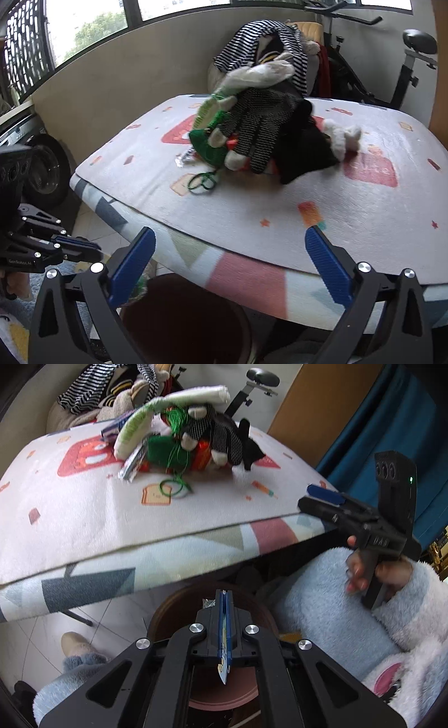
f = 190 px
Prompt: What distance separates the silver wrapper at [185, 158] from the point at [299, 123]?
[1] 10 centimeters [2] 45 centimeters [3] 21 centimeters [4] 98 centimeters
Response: 3

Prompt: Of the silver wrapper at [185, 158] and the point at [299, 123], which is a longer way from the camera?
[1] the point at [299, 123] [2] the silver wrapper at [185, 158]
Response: 2

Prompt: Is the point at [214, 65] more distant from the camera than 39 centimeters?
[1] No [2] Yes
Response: 2

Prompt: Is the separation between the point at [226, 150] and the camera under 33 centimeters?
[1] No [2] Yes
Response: 2

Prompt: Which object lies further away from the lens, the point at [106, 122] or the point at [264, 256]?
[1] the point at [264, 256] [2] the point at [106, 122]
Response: 2

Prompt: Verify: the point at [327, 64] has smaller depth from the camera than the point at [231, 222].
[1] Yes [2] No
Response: 2

